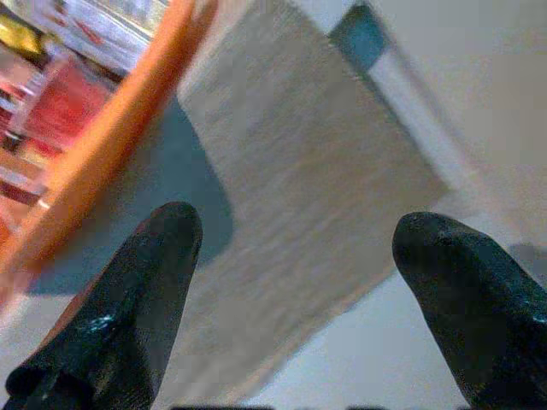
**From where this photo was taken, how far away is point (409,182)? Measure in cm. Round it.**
14 centimeters

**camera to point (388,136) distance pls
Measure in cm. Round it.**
13 centimeters

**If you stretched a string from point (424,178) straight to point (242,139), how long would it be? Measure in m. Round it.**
0.08 meters

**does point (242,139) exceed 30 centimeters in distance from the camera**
No

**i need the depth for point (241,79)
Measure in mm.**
113 millimeters

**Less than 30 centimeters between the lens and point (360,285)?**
Yes

